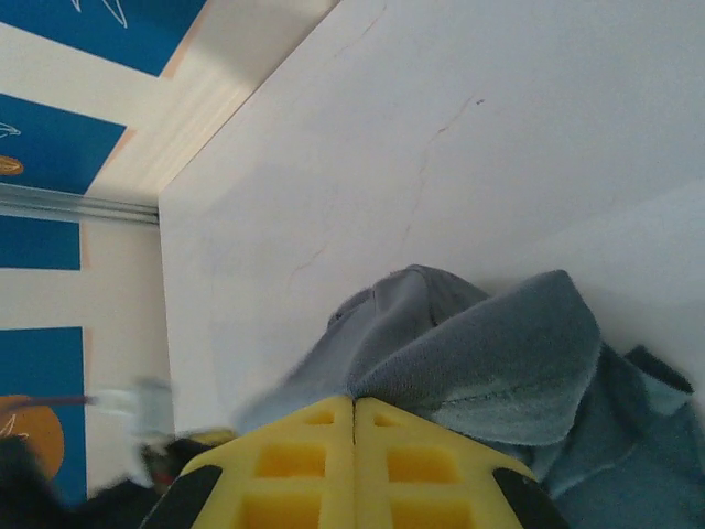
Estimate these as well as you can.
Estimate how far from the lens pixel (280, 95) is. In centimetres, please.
59.3cm
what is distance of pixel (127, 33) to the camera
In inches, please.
20.0in
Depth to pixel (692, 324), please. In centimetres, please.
26.4cm
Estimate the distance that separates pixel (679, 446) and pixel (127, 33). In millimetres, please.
651mm
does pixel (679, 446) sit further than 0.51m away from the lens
no
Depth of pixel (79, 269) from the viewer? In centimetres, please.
81.3cm
